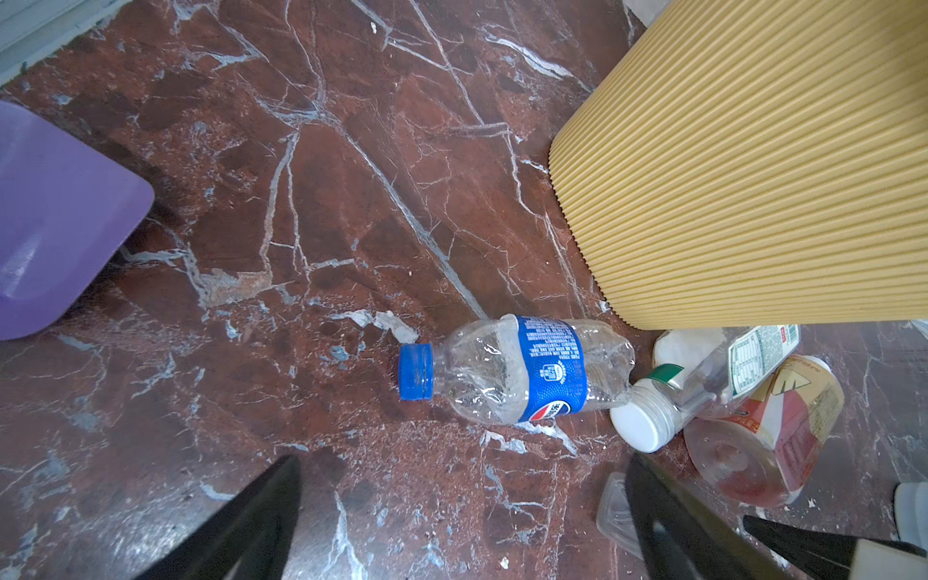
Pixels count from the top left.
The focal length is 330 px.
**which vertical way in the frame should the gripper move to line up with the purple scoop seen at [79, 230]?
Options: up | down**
up

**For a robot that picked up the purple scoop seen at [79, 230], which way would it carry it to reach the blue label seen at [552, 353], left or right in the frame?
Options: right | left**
right

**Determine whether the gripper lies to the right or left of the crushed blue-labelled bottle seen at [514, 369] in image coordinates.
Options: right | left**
left

